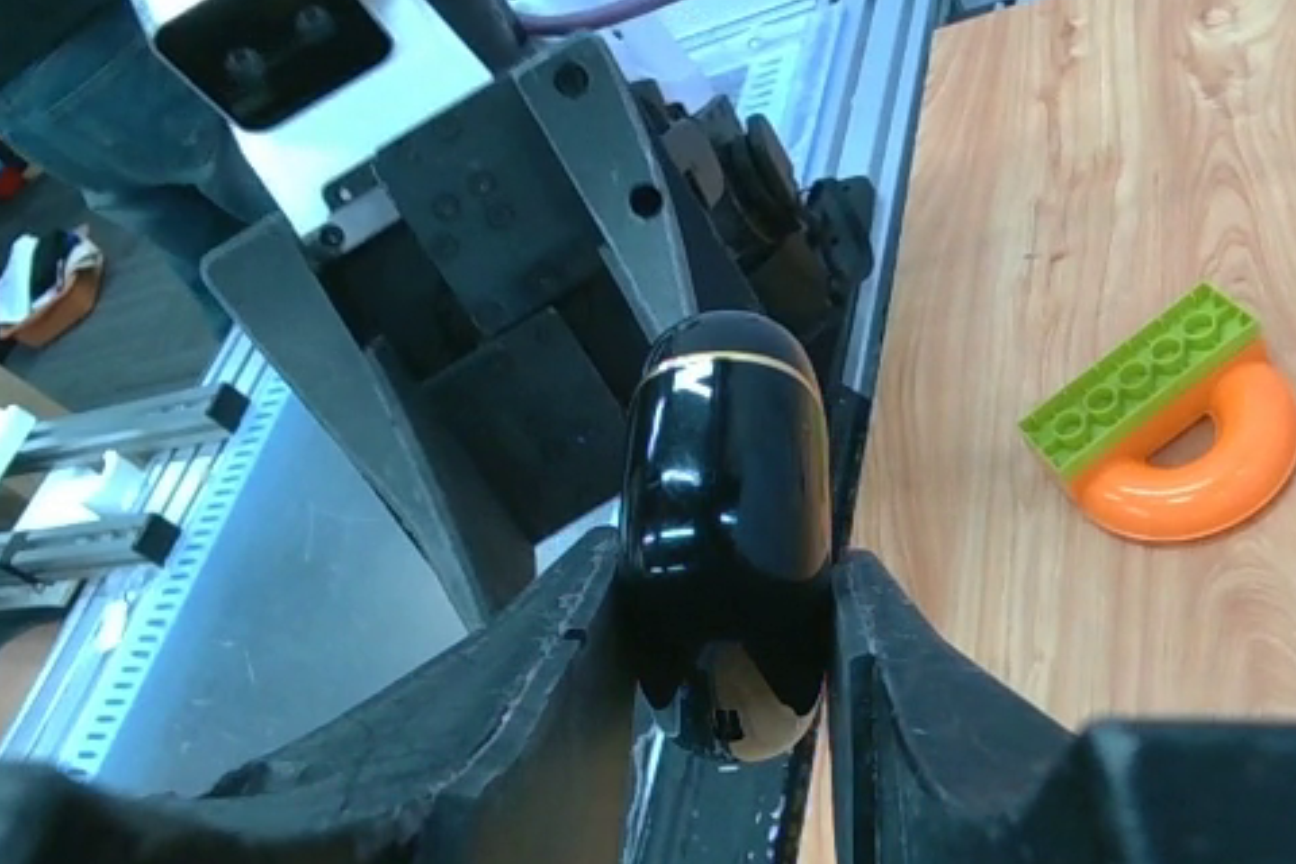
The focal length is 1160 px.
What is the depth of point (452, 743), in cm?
8.2
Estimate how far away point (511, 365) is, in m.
0.278
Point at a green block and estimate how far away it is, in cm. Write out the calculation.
Location: (1200, 333)
Edge pixels: (1041, 454), (1237, 305)
Size in the image = √((1237 − 1041)² + (454 − 305)²) = 246 px
Actual size ≈ 9.6 cm
Distance from the camera = focal length × actual size ÷ size in the image = 1160 × 9.6 ÷ 246 = 45.3 cm
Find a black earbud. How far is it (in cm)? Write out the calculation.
Location: (722, 573)
Edge pixels: (724, 311), (724, 757)
Size in the image = 757 − 311 = 446 px
Actual size ≈ 5.0 cm
Distance from the camera = focal length × actual size ÷ size in the image = 1160 × 5.0 ÷ 446 = 13.0 cm
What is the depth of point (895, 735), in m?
0.082
